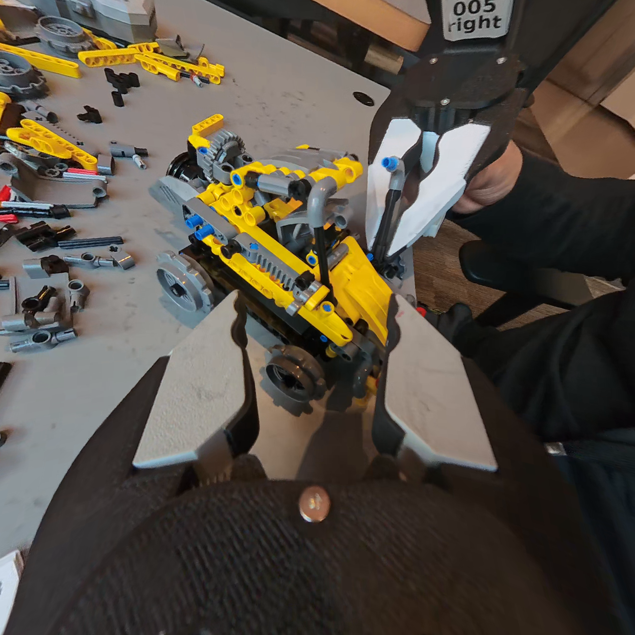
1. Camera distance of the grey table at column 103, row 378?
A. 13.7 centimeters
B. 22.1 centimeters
A
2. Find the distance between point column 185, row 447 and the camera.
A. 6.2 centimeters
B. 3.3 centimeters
A
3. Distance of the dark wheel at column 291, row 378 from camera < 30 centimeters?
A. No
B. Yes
B
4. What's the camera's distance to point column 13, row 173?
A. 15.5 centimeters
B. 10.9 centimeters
A
